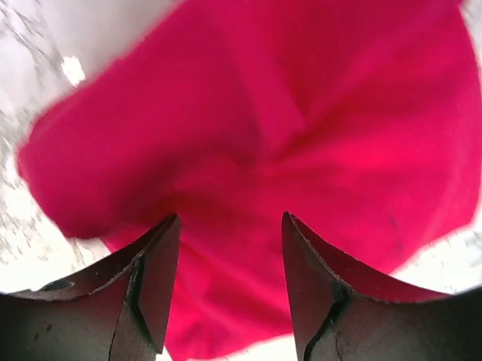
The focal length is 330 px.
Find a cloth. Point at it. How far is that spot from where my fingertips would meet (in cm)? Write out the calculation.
Where the fingertips would meet: at (229, 223), depth ~ 14.9 cm
Cloth: at (318, 99), depth ~ 14.8 cm
Forward = object depth - fingertip depth = 14.8 - 14.9 = -0.1 cm
Right of the fingertips ~ 4.0 cm
Down from the fingertips ~ -5.5 cm
Straight-line distance = sqrt(forward**2 + right**2 + down**2) = sqrt((-0.1)**2 + 4.0**2 + (-5.5)**2) = 6.8 cm
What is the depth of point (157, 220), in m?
0.15
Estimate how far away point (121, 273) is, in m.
0.08
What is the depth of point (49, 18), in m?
0.14
